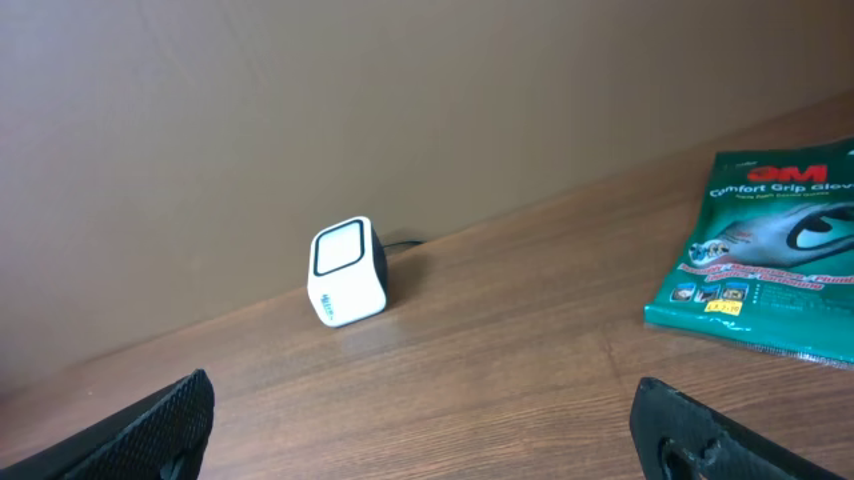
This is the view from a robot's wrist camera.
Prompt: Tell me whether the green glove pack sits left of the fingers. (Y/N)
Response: N

